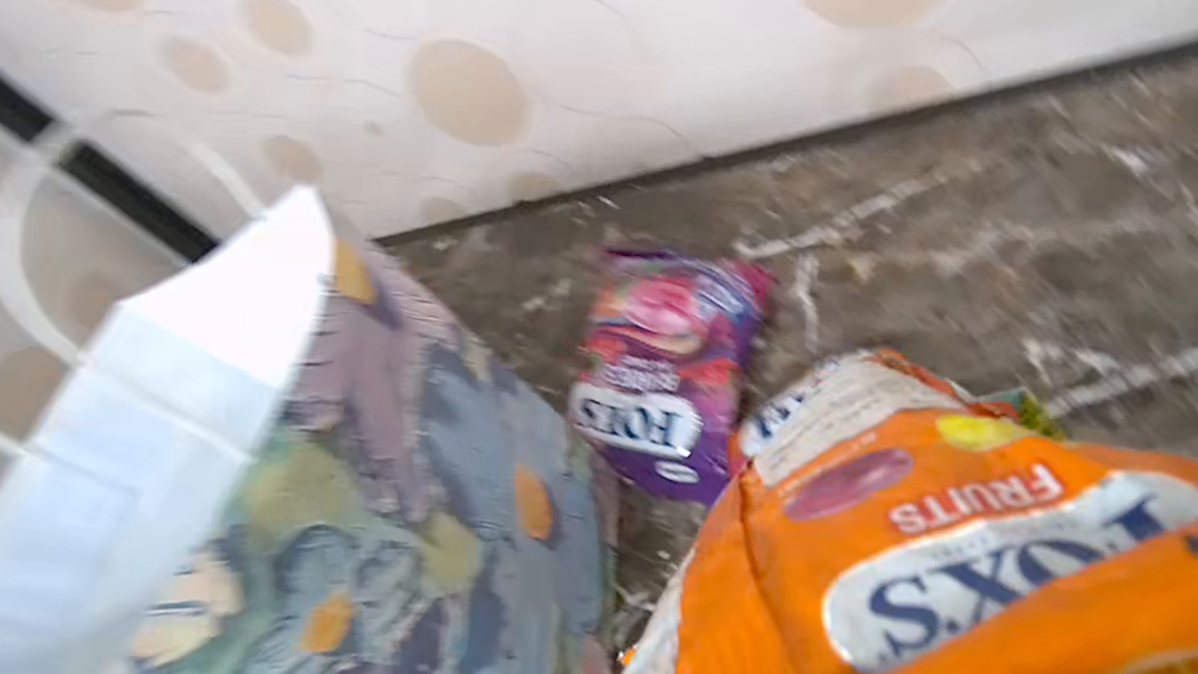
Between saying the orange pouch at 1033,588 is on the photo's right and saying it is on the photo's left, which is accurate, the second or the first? the first
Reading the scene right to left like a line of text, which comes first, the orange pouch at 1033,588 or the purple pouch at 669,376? the orange pouch
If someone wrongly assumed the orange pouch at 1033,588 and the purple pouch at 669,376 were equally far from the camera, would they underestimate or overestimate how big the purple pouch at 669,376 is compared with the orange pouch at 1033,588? underestimate
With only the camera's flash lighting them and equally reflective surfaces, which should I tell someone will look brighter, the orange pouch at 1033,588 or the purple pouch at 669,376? the orange pouch
